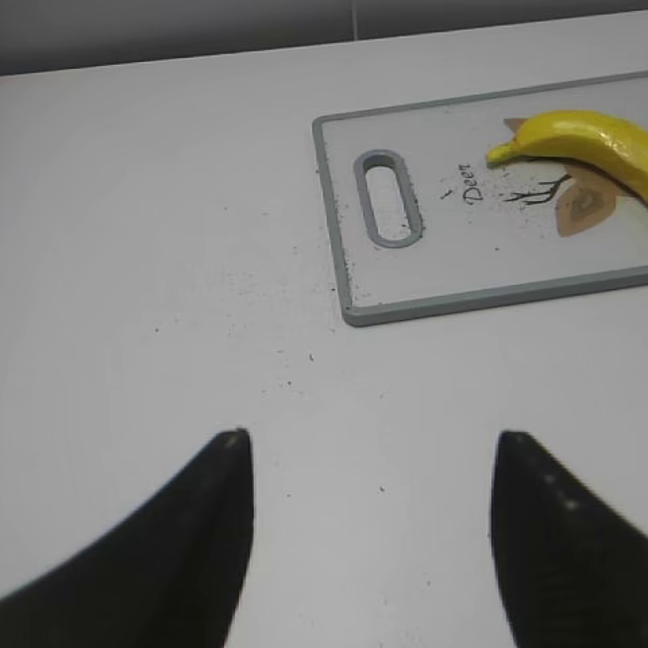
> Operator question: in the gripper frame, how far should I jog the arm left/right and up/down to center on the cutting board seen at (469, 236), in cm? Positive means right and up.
7.2, -4.7
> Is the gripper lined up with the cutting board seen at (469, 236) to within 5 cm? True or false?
false
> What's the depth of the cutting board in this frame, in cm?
46.7
